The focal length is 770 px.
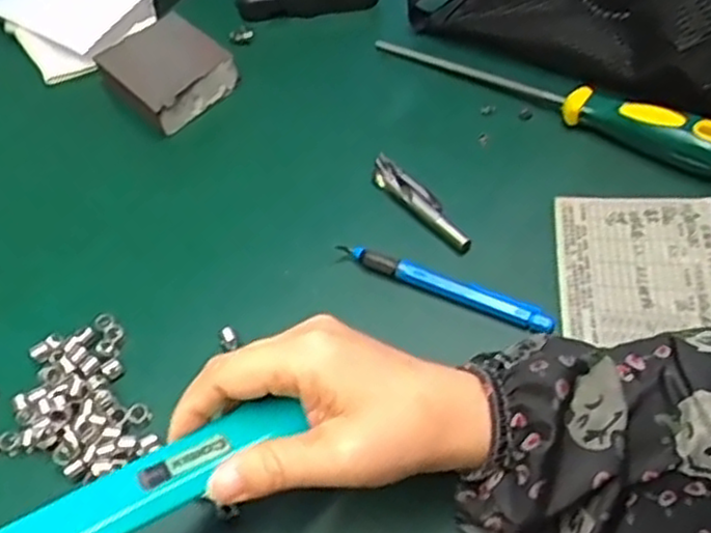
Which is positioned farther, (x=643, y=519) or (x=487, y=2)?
(x=487, y=2)

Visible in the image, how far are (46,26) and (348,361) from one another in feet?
1.426

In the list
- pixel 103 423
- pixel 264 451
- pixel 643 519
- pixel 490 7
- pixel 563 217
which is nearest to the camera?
pixel 264 451

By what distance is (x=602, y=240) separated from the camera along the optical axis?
444 millimetres

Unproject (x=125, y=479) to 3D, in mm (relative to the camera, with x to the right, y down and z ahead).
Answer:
(-86, 80, 289)

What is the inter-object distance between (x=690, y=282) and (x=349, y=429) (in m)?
0.235

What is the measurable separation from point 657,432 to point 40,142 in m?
0.444

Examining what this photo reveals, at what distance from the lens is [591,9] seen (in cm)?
53.8

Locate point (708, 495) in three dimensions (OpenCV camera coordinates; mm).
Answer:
(144, 94, 314)

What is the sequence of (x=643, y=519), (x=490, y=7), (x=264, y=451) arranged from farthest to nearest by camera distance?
1. (x=490, y=7)
2. (x=643, y=519)
3. (x=264, y=451)

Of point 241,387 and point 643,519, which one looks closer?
point 241,387

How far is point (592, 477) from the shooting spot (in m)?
0.300

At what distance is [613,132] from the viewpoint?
48.2 centimetres

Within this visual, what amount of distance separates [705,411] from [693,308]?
11.6cm

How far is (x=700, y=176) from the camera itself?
1.510ft

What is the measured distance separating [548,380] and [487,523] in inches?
2.63

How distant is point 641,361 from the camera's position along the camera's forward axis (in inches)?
12.67

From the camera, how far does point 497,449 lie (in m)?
0.300

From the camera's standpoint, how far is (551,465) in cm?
29.4

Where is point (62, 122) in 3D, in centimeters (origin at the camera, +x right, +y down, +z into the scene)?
(-20.9, -10.3, 55.0)

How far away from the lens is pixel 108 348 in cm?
41.7

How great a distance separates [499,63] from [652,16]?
99mm

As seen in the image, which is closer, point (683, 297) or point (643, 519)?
point (643, 519)
